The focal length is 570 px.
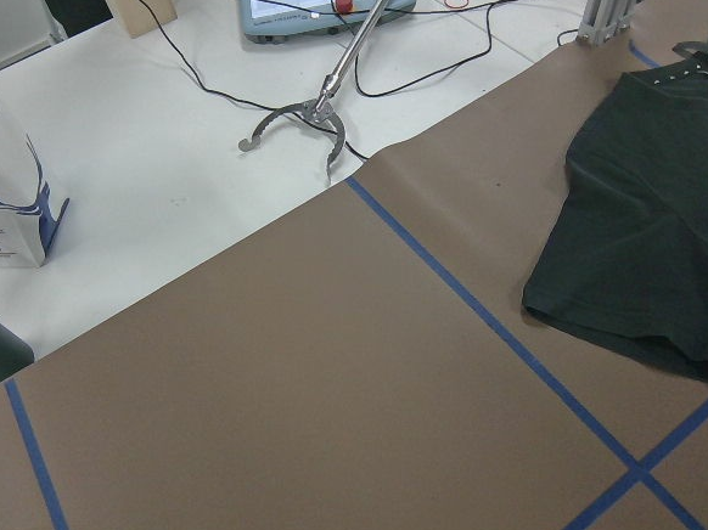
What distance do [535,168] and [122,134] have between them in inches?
24.45

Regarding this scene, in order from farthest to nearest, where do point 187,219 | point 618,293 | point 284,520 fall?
point 187,219
point 618,293
point 284,520

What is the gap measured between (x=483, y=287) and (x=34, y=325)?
0.544 meters

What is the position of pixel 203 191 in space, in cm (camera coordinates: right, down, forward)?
(-21.2, -10.4, 79.4)

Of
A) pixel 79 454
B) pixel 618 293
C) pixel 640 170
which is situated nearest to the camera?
pixel 79 454

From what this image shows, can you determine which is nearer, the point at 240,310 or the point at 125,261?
the point at 240,310

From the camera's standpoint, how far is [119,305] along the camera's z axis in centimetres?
69.9

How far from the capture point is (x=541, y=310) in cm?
52.8

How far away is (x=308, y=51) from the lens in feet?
3.109

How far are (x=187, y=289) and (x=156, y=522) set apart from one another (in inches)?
8.72

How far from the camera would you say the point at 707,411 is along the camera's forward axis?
0.469m

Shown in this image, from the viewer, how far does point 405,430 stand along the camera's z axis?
1.584 feet

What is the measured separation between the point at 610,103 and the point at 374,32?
44.5cm

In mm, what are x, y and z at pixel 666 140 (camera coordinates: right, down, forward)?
(346, -138, 633)

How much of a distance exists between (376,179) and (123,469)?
0.385 m

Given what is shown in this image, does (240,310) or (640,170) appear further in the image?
(640,170)

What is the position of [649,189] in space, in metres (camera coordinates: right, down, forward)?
(0.308, -0.079, 0.596)

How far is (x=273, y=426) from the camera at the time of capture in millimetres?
496

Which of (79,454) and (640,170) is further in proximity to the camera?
(640,170)

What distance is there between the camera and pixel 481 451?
468 mm

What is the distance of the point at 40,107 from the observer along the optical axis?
93.0 centimetres

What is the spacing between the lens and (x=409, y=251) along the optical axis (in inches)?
22.94

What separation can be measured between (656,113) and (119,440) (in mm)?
664
